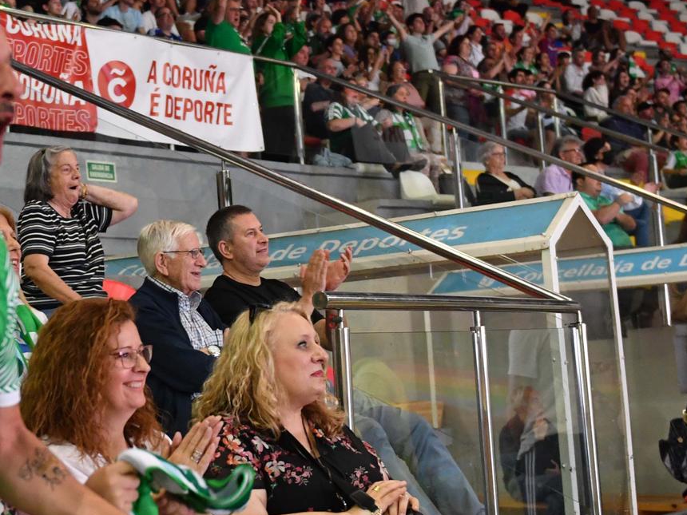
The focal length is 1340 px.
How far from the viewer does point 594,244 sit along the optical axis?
7943 millimetres

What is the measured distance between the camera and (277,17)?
1121cm

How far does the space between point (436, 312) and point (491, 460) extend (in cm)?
57

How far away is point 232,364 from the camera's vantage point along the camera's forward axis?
3.17 meters

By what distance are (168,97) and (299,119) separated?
1290mm

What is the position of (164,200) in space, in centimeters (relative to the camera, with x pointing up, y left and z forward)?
(28, 89, 660)

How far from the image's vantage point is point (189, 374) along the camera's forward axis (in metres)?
4.37

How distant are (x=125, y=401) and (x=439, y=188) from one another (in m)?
7.08

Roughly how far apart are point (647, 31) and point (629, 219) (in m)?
12.2

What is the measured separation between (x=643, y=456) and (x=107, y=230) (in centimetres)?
386

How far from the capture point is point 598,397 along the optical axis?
6237mm

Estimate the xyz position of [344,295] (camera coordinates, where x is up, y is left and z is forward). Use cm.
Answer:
(-12, 0, 443)

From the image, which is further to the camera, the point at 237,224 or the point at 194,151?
the point at 194,151

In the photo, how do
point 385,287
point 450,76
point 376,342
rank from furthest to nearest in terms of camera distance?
1. point 450,76
2. point 385,287
3. point 376,342

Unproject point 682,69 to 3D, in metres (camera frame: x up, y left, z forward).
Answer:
(2.60, -4.64, 19.28)

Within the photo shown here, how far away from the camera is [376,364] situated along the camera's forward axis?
4701 mm

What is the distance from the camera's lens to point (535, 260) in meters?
6.76

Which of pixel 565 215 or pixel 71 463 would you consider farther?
pixel 565 215

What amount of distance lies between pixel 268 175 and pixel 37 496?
4.74 meters

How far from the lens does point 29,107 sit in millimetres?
7223

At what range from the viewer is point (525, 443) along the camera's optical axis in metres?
5.19

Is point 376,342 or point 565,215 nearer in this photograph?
point 376,342

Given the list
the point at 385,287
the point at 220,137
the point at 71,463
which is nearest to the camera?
the point at 71,463
